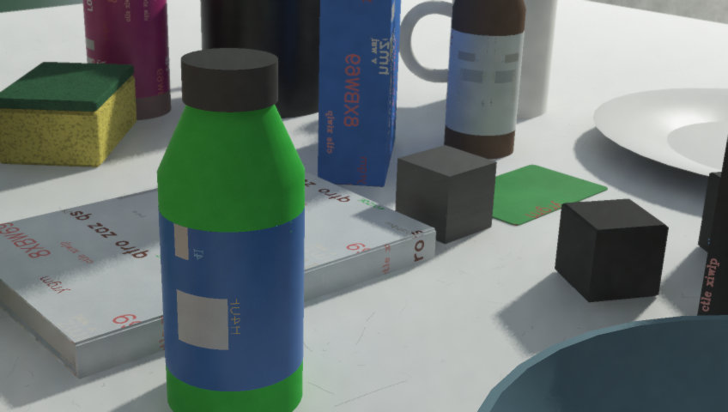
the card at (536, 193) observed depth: 0.55m
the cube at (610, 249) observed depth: 0.42m
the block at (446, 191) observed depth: 0.47m
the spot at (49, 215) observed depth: 0.46m
